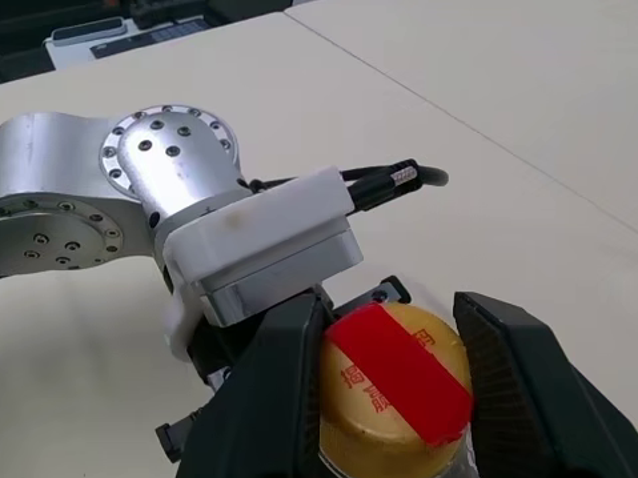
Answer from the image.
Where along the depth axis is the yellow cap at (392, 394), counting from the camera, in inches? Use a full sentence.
Looking through the camera, the yellow cap at (392, 394) is about 3.3 inches away.

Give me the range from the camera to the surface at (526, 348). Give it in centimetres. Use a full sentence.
From where the picture was taken, the surface at (526, 348) is about 7.1 centimetres away.

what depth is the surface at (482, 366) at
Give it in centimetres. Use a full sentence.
Relative to the camera, the surface at (482, 366) sits at a depth of 8.1 centimetres.

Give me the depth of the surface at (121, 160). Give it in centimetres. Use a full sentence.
The surface at (121, 160) is at a depth of 21.8 centimetres.

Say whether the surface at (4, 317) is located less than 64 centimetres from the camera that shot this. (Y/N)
Y

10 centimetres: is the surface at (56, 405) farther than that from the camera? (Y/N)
Y

